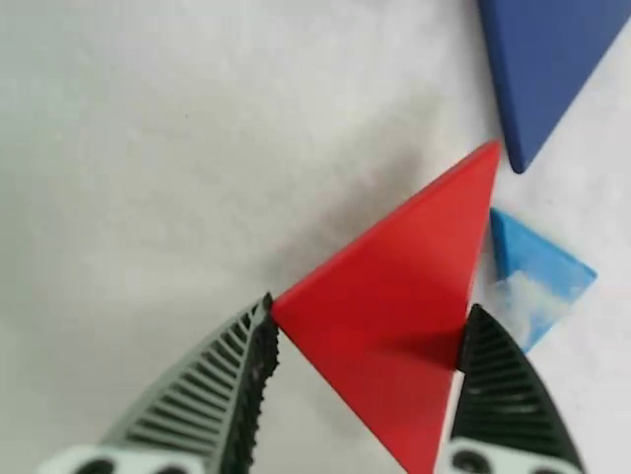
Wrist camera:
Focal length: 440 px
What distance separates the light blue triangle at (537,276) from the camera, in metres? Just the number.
0.125
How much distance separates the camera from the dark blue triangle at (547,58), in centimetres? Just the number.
10.5
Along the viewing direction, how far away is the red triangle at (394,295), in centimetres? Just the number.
10.8
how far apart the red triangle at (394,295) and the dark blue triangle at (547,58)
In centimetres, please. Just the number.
6.6
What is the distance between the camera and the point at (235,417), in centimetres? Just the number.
8.5
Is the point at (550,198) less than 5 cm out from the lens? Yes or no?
No
